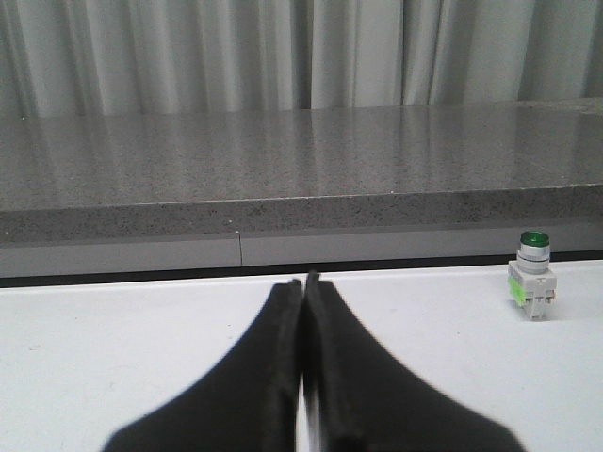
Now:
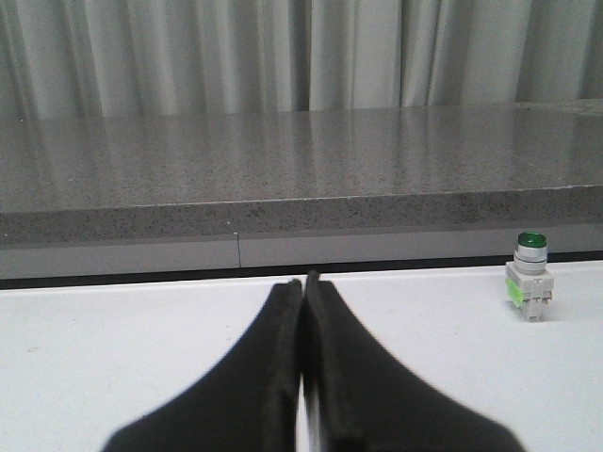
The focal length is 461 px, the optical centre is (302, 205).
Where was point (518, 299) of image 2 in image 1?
[521, 299]
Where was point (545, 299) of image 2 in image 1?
[547, 299]
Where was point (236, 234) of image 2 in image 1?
[237, 232]
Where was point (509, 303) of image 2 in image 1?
[511, 302]
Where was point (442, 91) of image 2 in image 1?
[444, 90]
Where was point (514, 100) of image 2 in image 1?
[517, 99]
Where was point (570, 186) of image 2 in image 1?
[573, 185]
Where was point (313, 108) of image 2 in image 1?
[314, 107]
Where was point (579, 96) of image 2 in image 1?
[582, 95]
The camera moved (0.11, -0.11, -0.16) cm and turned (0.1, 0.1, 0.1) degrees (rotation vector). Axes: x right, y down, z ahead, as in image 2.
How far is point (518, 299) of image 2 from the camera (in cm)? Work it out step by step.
Same point in image 1: (521, 299)
Lens distortion: small
With the camera's turn undone = (521, 299) rotated by (-0.1, -0.1, -0.1) degrees = (520, 299)
Disparity in x = 520 - 518 = 2 px, too small to triangulate
Estimated depth ≈ 44.1 cm
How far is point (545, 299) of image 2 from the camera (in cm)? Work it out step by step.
Same point in image 1: (547, 299)
Lens distortion: small
With the camera's turn undone = (547, 299) rotated by (-0.1, -0.1, -0.1) degrees = (546, 299)
Disparity in x = 546 - 545 = 1 px, too small to triangulate
Estimated depth ≈ 43.5 cm
